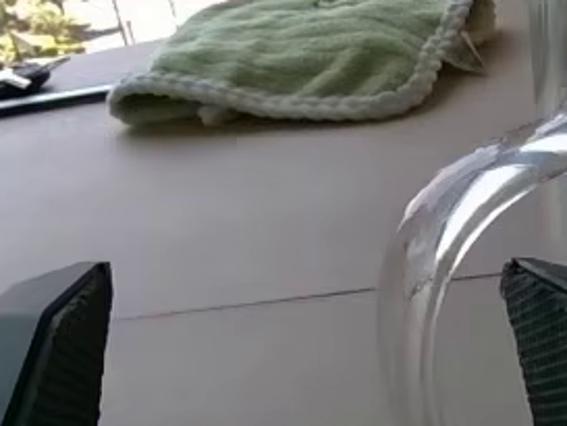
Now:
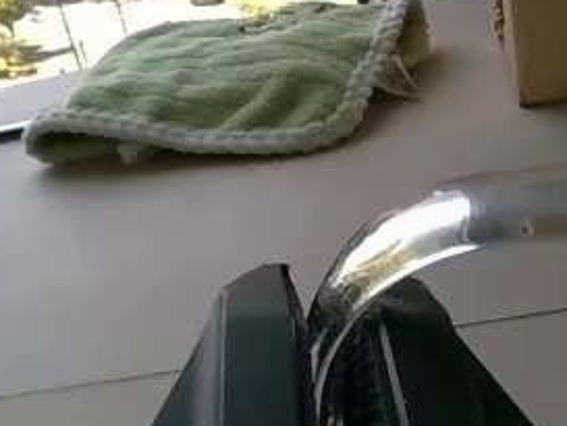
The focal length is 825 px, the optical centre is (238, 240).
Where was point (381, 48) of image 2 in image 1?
[450, 25]
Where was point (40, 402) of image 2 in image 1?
[150, 327]
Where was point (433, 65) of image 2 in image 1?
[498, 43]
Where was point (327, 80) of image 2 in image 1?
[399, 52]
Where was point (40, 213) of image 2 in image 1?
[121, 168]
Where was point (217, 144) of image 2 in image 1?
[292, 109]
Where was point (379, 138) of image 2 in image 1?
[445, 109]
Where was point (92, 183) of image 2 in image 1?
[172, 144]
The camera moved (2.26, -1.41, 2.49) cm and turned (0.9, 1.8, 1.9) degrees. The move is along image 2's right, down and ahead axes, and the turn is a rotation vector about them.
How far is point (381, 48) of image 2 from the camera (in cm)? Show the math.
Match in image 1: (450, 25)
Lens distortion: small
With the camera's turn undone = (450, 25) rotated by (-0.9, -1.8, -1.9) degrees = (415, 34)
Disparity in x = 415 - 381 = 34 px
Pixels from centre = 415 - 238 = 177 px
Depth = (focal length * move right - pixels from centre * move ahead) / disparity = (825 * 2.26 - 177 * 2.49) / 34 = (1864.5 - 440.73) / 34 = 1423.77 / 34 = 41.9 cm
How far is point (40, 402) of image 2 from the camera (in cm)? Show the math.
Match in image 1: (150, 327)
Lens distortion: small
With the camera's turn undone = (150, 327) rotated by (-0.9, -1.8, -1.9) degrees = (127, 344)
Disparity in x = 127 - 40 = 87 px
Pixels from centre = 127 - 238 = -111 px
Depth = (focal length * move right - pixels from centre * move ahead) / disparity = (825 * 2.26 - (-111) * 2.49) / 87 = (1864.5 - (-276.39)) / 87 = 2140.89 / 87 = 24.6 cm
